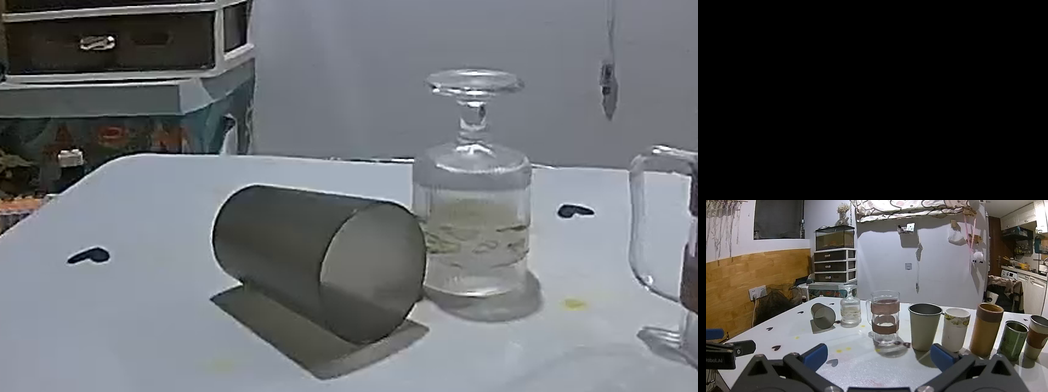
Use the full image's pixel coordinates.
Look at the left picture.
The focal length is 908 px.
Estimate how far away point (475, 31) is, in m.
1.32
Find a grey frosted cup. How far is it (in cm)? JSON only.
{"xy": [320, 261], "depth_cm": 44.4}
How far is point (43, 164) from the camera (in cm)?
118.0
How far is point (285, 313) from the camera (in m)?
0.51
